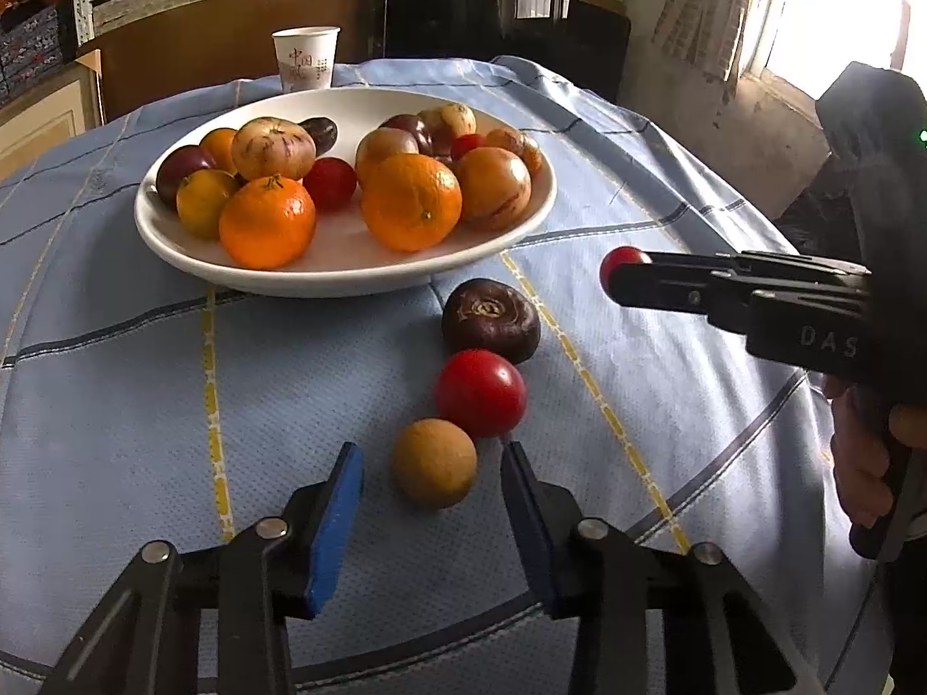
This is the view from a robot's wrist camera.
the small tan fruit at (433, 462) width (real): 2.8 centimeters
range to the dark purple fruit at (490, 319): 15.6 centimeters
